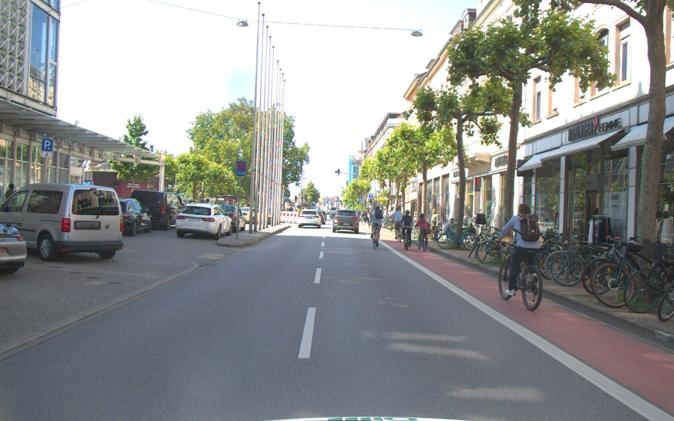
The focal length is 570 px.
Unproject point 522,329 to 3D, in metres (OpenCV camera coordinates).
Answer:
(2.49, 1.61, 7.82)

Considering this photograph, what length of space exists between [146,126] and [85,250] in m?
28.7

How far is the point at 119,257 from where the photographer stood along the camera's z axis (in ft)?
50.5

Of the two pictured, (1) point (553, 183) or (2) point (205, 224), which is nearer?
(2) point (205, 224)

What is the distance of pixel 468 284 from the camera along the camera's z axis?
42.1 ft

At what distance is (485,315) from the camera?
892 cm

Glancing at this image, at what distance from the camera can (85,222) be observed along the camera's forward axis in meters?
13.4

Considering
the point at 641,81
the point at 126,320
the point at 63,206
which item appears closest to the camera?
the point at 126,320

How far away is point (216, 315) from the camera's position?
8263mm

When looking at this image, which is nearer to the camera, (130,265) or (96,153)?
(130,265)

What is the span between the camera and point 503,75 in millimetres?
16994

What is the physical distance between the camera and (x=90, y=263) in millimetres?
13984

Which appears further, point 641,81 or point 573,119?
point 573,119

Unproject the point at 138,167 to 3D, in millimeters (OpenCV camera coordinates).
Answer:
(-14302, -2654, 39709)

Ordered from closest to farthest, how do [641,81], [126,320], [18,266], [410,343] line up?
[410,343]
[126,320]
[18,266]
[641,81]

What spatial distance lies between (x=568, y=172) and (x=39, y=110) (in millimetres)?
23096

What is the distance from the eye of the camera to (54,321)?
24.8 feet

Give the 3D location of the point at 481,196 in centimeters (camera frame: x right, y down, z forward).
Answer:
(912, -63, 3729)

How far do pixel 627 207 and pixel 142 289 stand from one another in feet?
53.1

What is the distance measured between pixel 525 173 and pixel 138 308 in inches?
906

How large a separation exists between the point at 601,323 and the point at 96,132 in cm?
2464

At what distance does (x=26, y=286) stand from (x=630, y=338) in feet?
32.3

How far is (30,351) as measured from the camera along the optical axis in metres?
6.16
